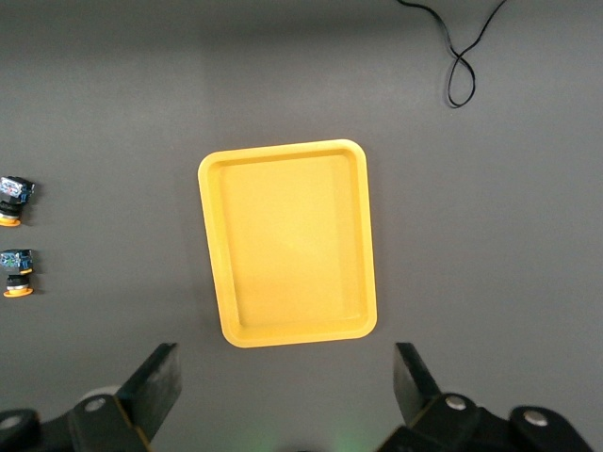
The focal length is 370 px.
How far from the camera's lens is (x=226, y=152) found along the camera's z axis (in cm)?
56.7

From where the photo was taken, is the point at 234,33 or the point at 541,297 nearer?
the point at 234,33

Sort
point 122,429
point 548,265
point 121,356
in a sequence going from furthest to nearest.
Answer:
point 121,356 → point 548,265 → point 122,429

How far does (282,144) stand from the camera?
0.59 meters

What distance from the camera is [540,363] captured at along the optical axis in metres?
0.65

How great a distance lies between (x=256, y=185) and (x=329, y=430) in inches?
18.82

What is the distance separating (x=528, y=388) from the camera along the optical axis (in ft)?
2.17

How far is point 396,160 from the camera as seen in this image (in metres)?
0.59

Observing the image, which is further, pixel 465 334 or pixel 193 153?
pixel 465 334

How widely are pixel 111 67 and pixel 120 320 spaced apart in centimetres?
43.2

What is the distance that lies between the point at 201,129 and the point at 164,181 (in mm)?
107

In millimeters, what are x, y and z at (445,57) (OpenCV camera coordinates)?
(219, -264, 563)

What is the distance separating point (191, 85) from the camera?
1.896 feet

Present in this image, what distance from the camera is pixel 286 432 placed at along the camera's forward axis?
27.09 inches

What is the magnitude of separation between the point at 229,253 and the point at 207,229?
5.9 centimetres

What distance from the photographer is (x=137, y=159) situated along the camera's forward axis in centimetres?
60.1

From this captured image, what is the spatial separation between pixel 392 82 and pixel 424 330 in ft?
1.40

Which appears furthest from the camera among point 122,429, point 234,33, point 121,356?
point 121,356

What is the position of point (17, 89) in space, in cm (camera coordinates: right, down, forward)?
(-46.4, -22.3, 58.5)

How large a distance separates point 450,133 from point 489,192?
118mm

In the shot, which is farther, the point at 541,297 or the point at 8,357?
the point at 8,357

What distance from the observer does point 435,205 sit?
0.61m

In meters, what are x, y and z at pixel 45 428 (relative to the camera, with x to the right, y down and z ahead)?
(-0.073, 0.057, 0.103)
